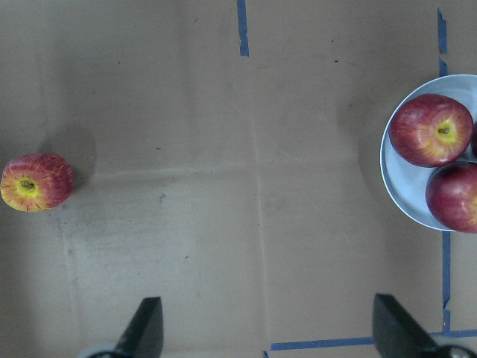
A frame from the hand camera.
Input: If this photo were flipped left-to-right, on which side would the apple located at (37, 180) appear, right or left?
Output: Right
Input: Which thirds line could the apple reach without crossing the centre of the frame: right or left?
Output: Left
